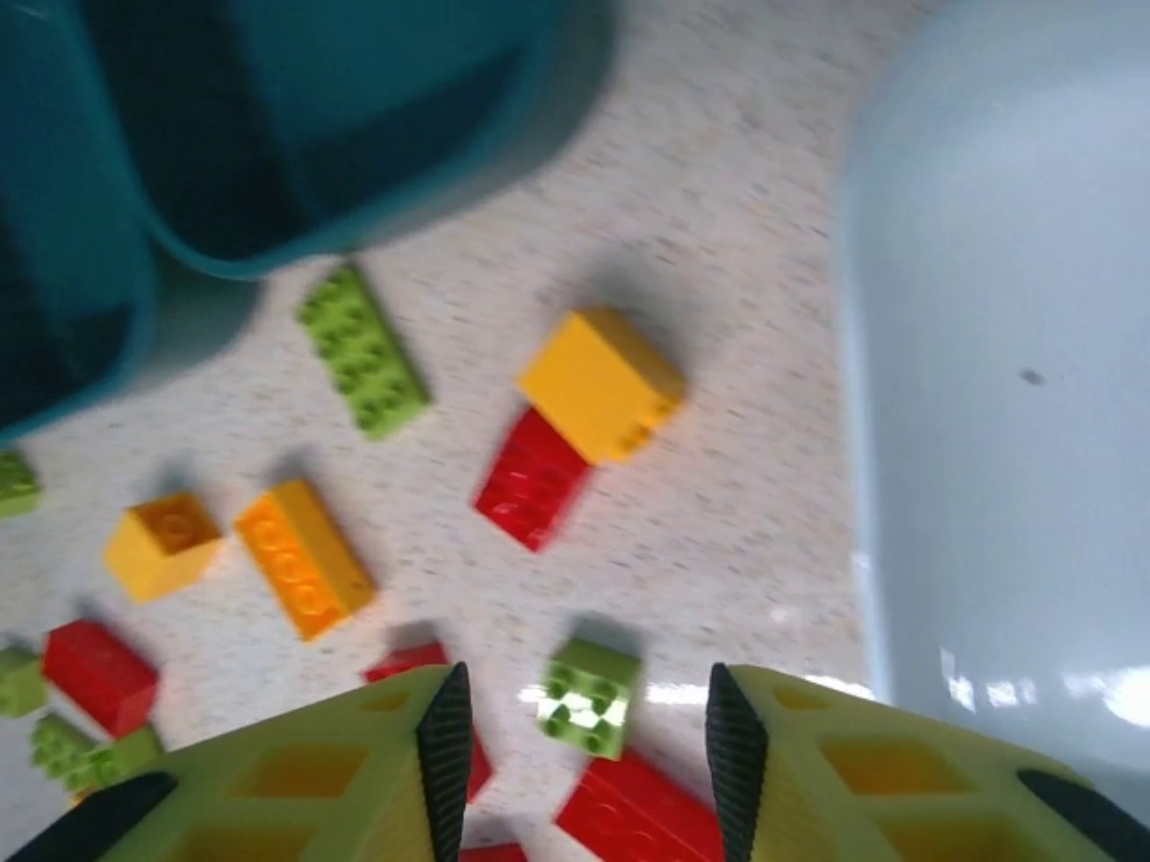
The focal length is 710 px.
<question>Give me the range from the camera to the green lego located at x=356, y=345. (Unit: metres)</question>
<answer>Somewhere near 0.274 metres.</answer>
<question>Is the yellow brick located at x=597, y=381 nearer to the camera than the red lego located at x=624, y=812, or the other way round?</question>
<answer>The yellow brick is the nearer one.</answer>
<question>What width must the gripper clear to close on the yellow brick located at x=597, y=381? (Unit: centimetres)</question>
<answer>My estimate is 4.3 centimetres.</answer>
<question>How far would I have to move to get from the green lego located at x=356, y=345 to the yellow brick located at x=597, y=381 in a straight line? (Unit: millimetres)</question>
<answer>I'd say 112 millimetres.</answer>
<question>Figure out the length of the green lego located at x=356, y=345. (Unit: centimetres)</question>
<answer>Around 6.3 centimetres long.</answer>
